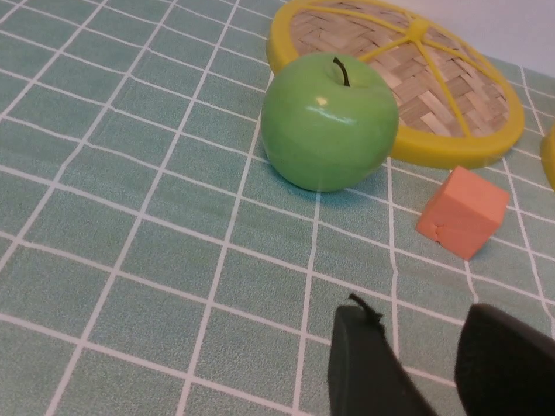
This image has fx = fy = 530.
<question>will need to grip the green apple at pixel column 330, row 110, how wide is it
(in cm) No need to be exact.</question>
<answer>roughly 8 cm</answer>
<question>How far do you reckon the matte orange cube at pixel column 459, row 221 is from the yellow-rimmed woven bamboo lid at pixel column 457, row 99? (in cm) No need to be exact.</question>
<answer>roughly 14 cm</answer>
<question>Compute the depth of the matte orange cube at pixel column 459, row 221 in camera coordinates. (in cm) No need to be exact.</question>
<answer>roughly 31 cm</answer>
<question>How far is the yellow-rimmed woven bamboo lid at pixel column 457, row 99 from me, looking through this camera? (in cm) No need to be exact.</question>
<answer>roughly 40 cm</answer>
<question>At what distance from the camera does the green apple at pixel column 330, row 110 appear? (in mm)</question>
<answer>roughly 284 mm</answer>
